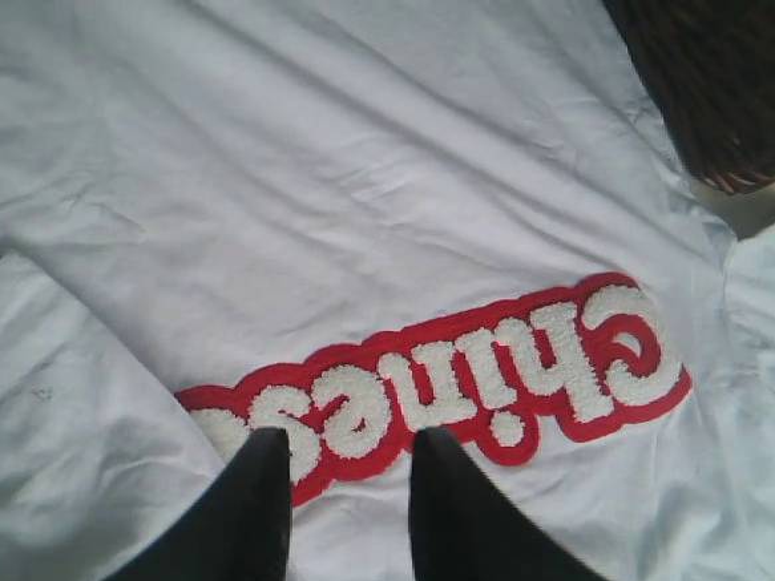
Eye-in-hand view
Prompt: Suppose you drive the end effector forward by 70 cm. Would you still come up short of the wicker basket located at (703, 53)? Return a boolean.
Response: false

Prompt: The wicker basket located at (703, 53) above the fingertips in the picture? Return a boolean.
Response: true

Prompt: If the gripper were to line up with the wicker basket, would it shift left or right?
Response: right

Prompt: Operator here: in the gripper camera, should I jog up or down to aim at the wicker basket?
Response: up

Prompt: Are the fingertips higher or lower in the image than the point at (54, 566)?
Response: higher

